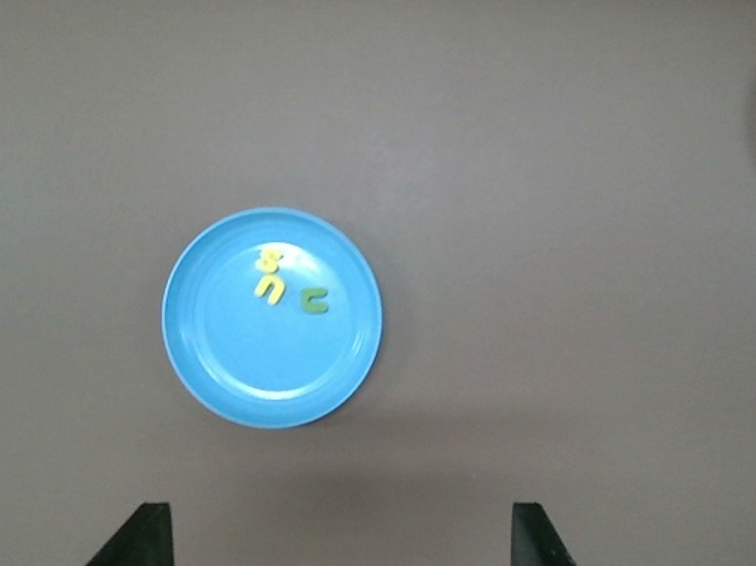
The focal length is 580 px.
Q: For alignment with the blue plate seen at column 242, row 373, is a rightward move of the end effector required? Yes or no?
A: no
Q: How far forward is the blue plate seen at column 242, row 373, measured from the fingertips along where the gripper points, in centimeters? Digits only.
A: 36.7
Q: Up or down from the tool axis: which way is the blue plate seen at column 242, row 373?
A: down
